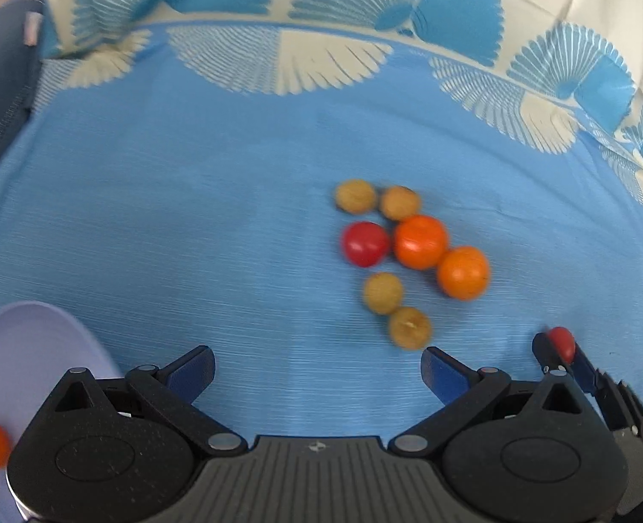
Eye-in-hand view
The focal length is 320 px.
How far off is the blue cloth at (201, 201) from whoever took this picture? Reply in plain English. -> The camera sees the blue cloth at (201, 201) at a depth of 8.4 in.
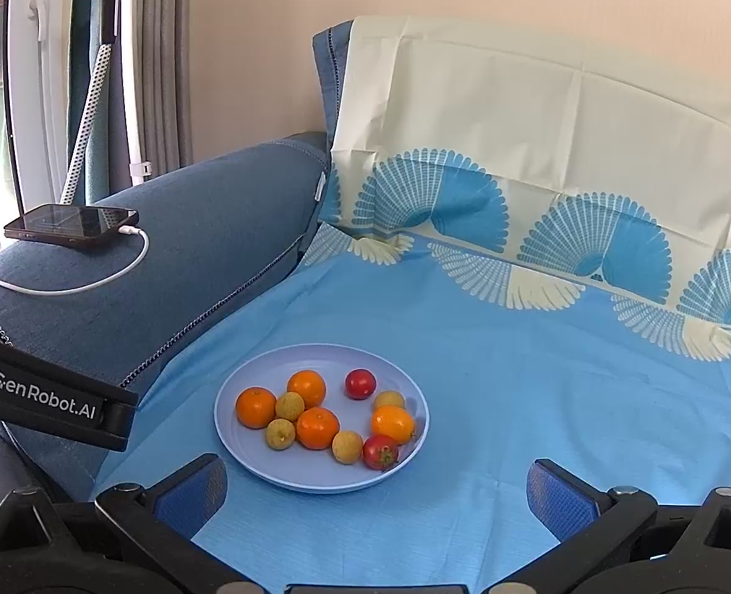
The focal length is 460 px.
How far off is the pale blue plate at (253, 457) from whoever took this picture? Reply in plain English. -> The camera sees the pale blue plate at (253, 457) at a depth of 14.5 in.
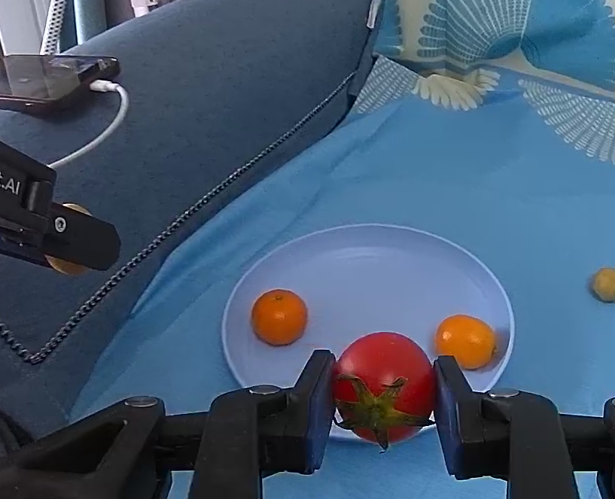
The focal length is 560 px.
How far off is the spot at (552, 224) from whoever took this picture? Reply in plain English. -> The camera sees the spot at (552, 224) at a depth of 18.0 in.
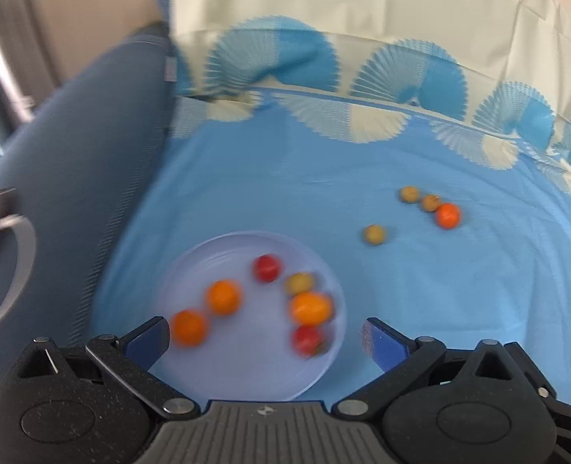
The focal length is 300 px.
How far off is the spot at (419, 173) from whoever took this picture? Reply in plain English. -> The camera sees the spot at (419, 173) at a depth of 17.5 in.
